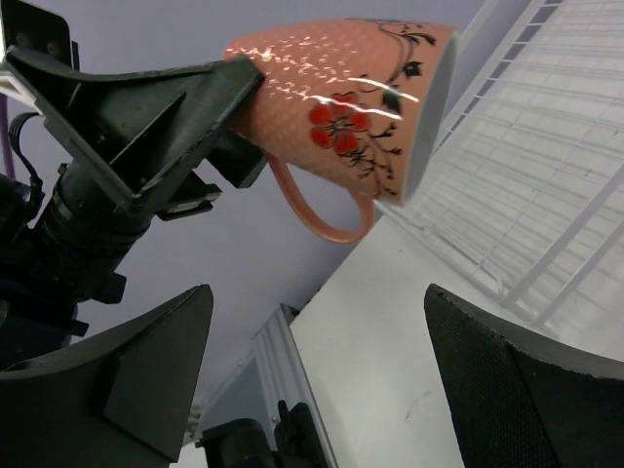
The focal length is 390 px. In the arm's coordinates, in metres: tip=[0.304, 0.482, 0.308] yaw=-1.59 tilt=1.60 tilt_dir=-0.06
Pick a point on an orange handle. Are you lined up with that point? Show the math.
Orange handle: pixel (330, 233)
Going straight down, the gripper lands at: (592, 435)
Gap right in the picture ~ -0.022 m
Gap up in the picture ~ 0.063 m
Picture right, in the arm's axes = (cos(yaw), sin(yaw)) = (cos(-1.59), sin(-1.59)) = (-0.019, -1.000)
Picture up, in the arm's axes = (-sin(yaw), cos(yaw)) = (1.000, -0.019)
Move = gap right * picture right + gap up * picture up = -0.022 * (-0.019, -1.000) + 0.063 * (1.000, -0.019) = (0.063, 0.021) m
Target = tip + move = (0.304, 0.482) + (0.063, 0.021) = (0.367, 0.503) m
Distance to move = sqrt(0.063**2 + 0.021**2) = 0.066 m
Lined up (within 0.02 m)? 0.066 >= 0.02, so no
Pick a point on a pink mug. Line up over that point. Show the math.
Pink mug: pixel (347, 106)
Going straight down, the gripper lands at: (592, 435)
Gap right in the picture ~ 0.043 m (measured in the arm's xy plane; from this camera angle, the point appears left of the landing spot)
Gap up in the picture ~ 0.049 m
Picture right, in the arm's axes = (cos(yaw), sin(yaw)) = (cos(-1.59), sin(-1.59)) = (-0.019, -1.000)
Picture up, in the arm's axes = (-sin(yaw), cos(yaw)) = (1.000, -0.019)
Move = gap right * picture right + gap up * picture up = 0.043 * (-0.019, -1.000) + 0.049 * (1.000, -0.019) = (0.048, -0.044) m
Target = tip + move = (0.304, 0.482) + (0.048, -0.044) = (0.352, 0.438) m
Distance to move = sqrt(0.048**2 + (-0.044)**2) = 0.065 m
Already lined up (within 0.02 m)? 0.065 >= 0.02, so no
